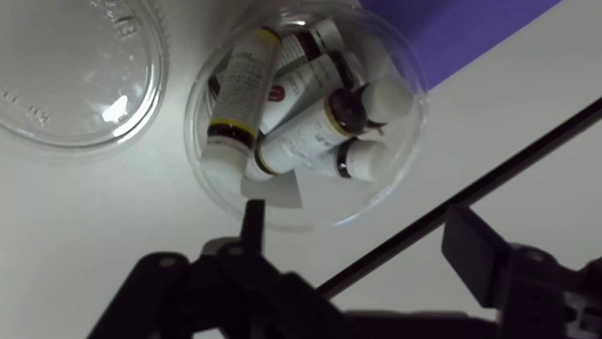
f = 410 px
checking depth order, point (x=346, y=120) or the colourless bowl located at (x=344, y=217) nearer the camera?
That's point (x=346, y=120).
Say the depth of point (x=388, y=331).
The depth is 91 millimetres.
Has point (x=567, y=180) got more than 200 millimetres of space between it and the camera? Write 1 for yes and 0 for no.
1
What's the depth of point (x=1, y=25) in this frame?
I'd say 215 millimetres.
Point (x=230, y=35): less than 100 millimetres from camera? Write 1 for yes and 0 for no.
0
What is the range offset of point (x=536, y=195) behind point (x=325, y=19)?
Depth difference is 110 millimetres.
